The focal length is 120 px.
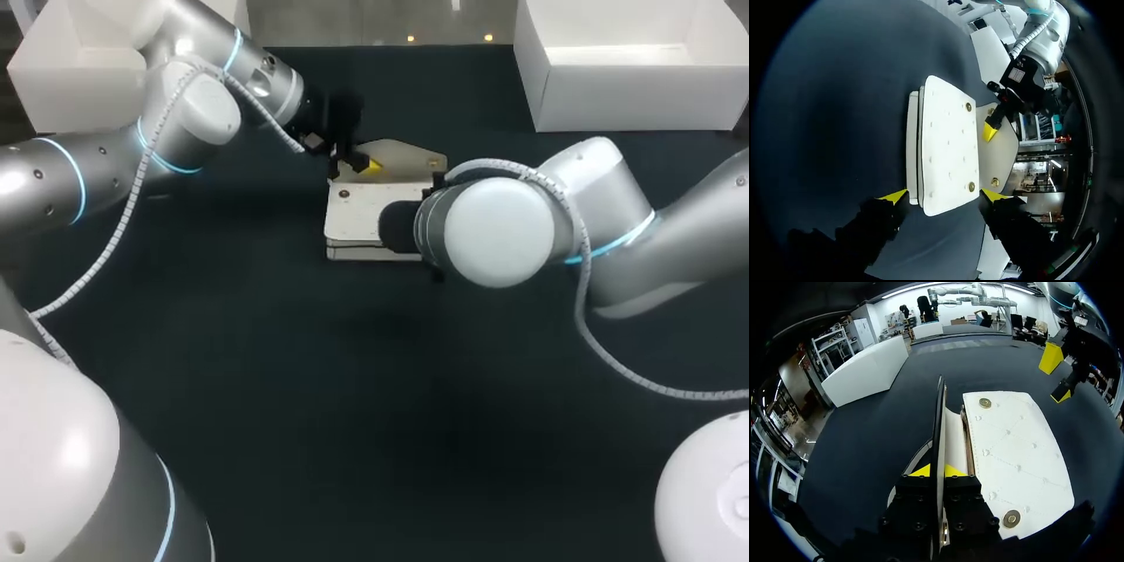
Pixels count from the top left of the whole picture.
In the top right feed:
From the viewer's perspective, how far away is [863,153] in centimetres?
13.9

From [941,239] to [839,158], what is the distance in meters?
0.26

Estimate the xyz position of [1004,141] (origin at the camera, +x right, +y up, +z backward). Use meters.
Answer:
(0.116, 0.007, -0.220)

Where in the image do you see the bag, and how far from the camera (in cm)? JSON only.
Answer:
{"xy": [947, 146], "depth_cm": 17.3}

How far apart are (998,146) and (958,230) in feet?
0.81

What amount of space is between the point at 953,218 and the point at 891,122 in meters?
0.26

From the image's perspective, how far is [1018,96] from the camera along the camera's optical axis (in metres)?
0.18

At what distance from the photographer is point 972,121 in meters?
0.23

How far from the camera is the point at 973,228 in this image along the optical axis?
339mm

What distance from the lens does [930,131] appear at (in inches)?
6.10

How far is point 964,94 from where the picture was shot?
8.52 inches

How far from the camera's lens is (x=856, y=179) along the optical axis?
5.02 inches

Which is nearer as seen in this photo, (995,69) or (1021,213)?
(1021,213)

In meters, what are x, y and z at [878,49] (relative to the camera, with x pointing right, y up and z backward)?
(-0.116, 0.170, -0.147)

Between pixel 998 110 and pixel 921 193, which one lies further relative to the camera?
pixel 998 110

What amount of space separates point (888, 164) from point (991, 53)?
588 mm

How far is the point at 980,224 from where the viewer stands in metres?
0.38
